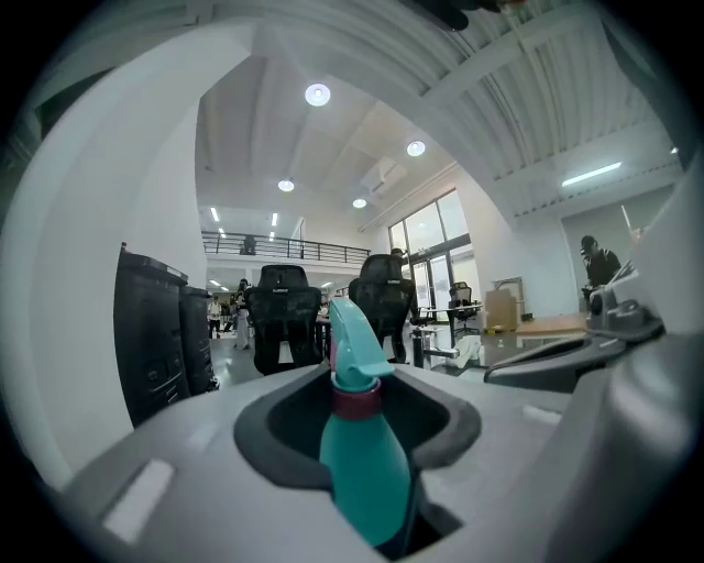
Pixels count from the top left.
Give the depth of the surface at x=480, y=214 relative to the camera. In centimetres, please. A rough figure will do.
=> 385
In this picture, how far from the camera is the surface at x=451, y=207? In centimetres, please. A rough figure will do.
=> 481
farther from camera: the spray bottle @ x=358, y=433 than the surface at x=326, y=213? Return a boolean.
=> False
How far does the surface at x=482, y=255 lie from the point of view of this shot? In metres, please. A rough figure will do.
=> 3.90
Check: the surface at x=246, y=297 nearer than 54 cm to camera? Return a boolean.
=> False
